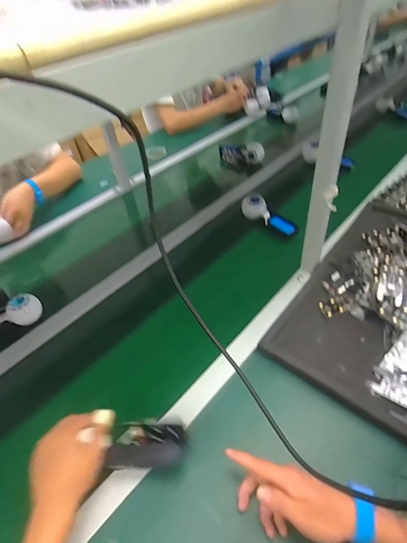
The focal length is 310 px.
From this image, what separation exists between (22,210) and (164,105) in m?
0.695

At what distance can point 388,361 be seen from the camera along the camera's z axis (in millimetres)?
521

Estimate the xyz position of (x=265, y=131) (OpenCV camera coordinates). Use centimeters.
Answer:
(26.4, -59.7, 134.1)

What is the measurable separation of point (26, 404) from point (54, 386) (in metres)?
0.066

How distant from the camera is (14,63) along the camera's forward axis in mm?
176

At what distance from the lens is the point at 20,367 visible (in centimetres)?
73.8

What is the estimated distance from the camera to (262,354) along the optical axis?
1.831 feet

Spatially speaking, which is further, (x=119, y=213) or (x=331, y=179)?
(x=119, y=213)

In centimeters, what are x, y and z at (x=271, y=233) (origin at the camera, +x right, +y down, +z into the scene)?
(17.0, -9.5, 78.2)

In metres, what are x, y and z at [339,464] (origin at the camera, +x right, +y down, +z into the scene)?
(0.205, 0.292, 0.476)

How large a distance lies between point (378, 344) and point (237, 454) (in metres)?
0.310

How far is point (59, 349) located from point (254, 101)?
4.031 ft

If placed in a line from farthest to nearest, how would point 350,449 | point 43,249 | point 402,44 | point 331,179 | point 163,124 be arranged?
point 402,44
point 163,124
point 43,249
point 331,179
point 350,449

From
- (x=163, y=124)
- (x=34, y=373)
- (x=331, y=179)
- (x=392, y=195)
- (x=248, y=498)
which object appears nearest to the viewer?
(x=248, y=498)

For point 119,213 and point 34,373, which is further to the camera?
point 119,213

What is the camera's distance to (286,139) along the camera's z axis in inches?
52.24

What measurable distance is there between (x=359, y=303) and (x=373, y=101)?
1132 mm

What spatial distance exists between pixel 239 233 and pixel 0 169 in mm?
798

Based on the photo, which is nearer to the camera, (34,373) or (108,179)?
(34,373)

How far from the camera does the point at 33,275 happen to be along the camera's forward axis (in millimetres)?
997

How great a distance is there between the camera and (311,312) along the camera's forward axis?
60.2 cm

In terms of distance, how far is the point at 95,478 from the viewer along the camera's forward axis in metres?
0.412

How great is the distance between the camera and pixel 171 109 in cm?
122.4
